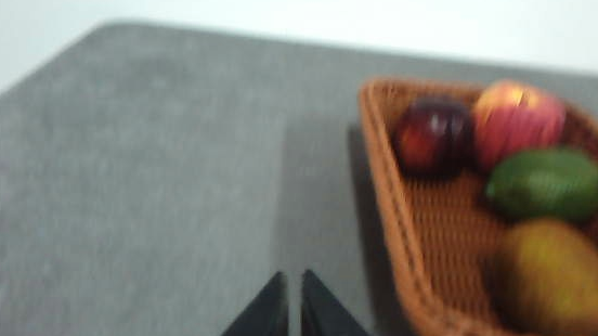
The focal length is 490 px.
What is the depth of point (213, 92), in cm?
52.1
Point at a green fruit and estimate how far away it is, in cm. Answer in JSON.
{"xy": [546, 184], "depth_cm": 32.5}
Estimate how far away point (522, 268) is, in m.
0.255
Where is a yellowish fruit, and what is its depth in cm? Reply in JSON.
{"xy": [555, 278], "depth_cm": 24.4}
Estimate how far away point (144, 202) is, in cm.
34.2
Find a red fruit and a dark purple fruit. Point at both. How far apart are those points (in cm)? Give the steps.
Red fruit: at (517, 123), depth ≈ 36.5 cm
Dark purple fruit: at (432, 136), depth ≈ 36.3 cm
Difference across the image ≈ 6.3 cm
Depth difference = 36.5 − 36.3 = 0.2 cm
Total distance = √(difference across the image² + depth difference²) = √(6.3² + 0.2²) = 6.3 cm
